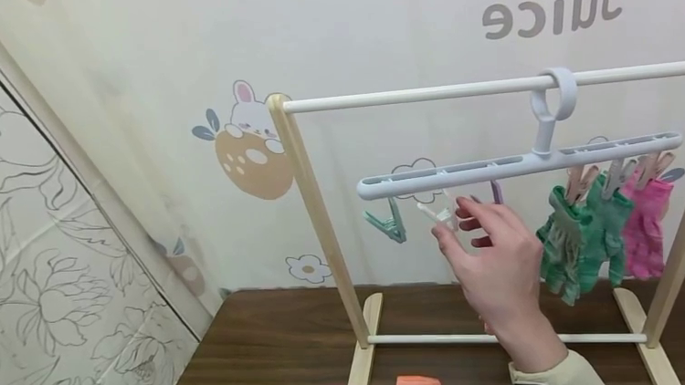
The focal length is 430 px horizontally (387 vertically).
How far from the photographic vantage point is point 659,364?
512 millimetres

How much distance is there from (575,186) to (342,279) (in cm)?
32.1

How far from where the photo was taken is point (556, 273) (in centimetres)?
53.1

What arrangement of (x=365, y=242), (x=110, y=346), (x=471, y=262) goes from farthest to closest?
1. (x=365, y=242)
2. (x=110, y=346)
3. (x=471, y=262)

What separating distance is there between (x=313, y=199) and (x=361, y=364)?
12.67 inches

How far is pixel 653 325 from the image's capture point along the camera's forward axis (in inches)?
20.25

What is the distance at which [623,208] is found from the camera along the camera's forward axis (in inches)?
17.86

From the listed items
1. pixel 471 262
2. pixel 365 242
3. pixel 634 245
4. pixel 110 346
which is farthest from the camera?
pixel 365 242

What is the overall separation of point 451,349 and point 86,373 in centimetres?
48.7

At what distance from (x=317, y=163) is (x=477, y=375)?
423mm

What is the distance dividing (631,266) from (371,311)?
41.9 cm

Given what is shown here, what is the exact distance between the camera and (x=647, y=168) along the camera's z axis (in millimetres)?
459

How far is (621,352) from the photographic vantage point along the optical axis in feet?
1.82

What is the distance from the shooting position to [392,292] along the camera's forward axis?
0.76m

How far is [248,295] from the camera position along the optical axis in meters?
0.85

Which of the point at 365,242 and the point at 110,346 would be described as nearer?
the point at 110,346

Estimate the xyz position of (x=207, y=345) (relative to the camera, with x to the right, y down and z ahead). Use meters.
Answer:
(-0.231, 0.295, 0.762)

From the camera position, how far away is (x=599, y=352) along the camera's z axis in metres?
0.57

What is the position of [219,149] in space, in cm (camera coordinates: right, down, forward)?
(-18.2, -7.0, 68.3)

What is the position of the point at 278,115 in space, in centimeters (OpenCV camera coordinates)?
(-6.1, -8.2, 43.5)

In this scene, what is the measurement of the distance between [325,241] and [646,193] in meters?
0.40

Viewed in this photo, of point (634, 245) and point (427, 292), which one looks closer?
point (634, 245)

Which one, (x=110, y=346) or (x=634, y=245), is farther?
(x=110, y=346)
